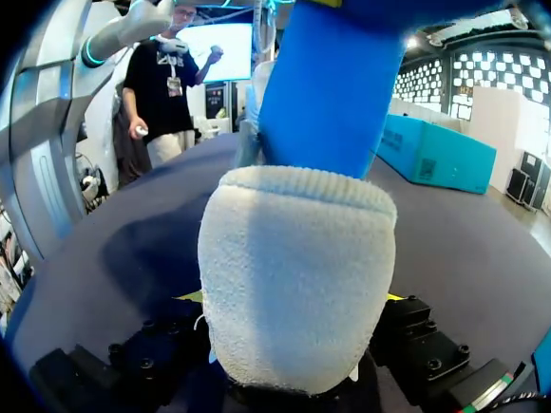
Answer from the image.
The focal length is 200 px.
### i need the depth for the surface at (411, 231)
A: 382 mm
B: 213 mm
B: 213 mm

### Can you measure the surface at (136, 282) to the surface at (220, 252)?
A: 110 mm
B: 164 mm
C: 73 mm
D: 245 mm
B: 164 mm

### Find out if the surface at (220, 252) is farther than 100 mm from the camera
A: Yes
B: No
B: No

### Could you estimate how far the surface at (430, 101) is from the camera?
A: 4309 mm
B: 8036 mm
A: 4309 mm

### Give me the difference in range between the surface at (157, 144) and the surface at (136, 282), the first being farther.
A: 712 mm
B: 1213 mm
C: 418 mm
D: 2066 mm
A: 712 mm

